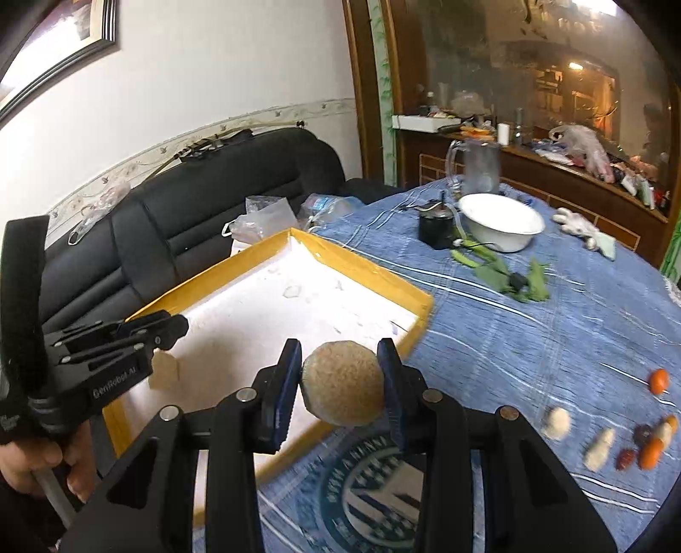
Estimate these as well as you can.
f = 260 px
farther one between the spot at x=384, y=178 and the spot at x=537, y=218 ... spot at x=384, y=178
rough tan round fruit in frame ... yes
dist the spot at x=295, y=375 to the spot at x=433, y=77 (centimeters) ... 137
